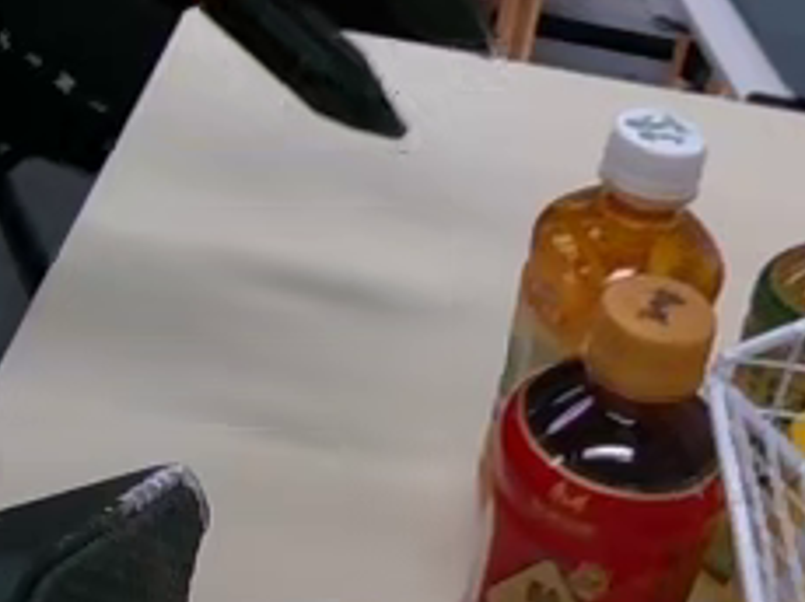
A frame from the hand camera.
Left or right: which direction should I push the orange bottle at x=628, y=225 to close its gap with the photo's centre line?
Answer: left
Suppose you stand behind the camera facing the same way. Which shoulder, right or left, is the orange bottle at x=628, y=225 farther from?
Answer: left
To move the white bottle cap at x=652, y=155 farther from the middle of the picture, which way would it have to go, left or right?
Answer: right
